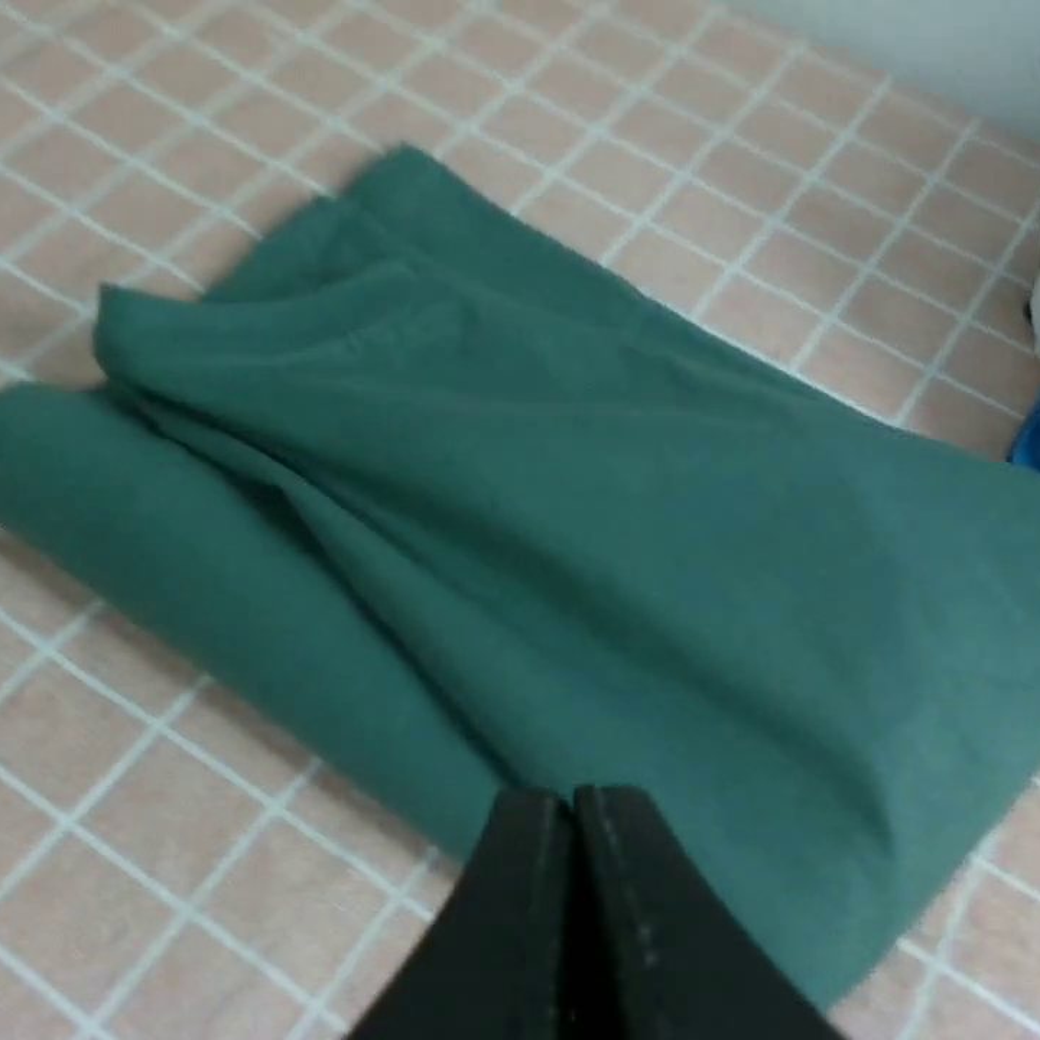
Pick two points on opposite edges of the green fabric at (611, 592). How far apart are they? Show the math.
Physical size ≈ 34.1 cm
Edge pixels: (97, 329), (1013, 799)
Apparent size = √((1013 − 97)² + (799 − 329)²) = 1030 px
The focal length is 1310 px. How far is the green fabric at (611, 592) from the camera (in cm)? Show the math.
Depth = focal length × physical size ÷ apparent size = 1310 × 34.1 ÷ 1030 = 43.4 cm
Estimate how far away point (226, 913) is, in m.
0.386
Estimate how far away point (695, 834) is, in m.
0.379
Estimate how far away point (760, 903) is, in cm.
37.1
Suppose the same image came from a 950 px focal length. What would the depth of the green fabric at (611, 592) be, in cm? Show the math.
Depth = focal length × physical size ÷ apparent size = 950 × 34.1 ÷ 1030 = 31.5 cm
